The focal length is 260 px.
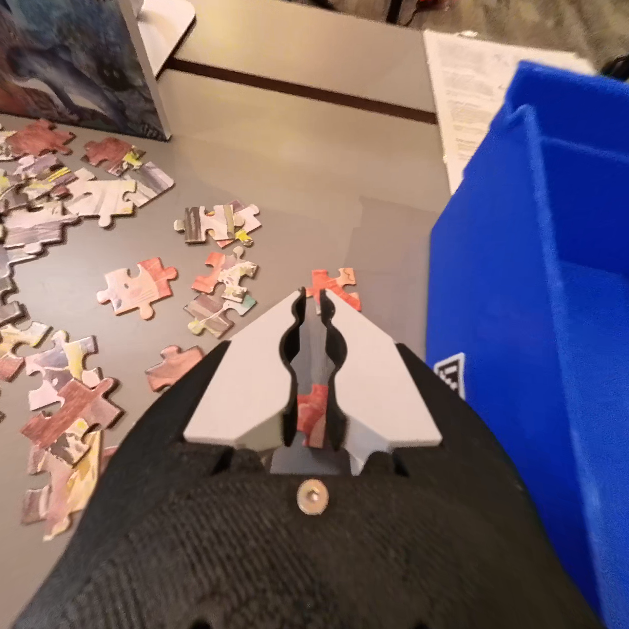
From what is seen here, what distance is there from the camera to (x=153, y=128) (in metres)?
0.211

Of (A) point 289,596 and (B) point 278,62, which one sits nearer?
(A) point 289,596

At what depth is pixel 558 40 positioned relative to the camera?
6.135 feet

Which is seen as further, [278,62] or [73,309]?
[278,62]

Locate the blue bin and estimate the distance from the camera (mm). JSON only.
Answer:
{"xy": [531, 272], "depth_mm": 86}

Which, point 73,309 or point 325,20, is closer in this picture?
point 73,309

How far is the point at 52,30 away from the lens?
167 millimetres

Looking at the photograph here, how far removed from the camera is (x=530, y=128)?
0.103 metres

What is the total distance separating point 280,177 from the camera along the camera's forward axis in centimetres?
21.8

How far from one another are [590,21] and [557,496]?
3.668 meters

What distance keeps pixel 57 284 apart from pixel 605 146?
32.5 cm

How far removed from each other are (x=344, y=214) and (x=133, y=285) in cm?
15.8

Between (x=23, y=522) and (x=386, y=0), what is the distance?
2897mm

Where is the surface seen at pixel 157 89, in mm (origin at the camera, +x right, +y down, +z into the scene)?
(-117, -167, 196)

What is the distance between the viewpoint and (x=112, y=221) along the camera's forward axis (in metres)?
0.185

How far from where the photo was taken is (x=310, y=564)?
0.042 metres

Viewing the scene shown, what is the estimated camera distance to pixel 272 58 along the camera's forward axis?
0.913ft

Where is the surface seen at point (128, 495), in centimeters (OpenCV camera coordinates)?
(-3.8, 3.7, 5.3)
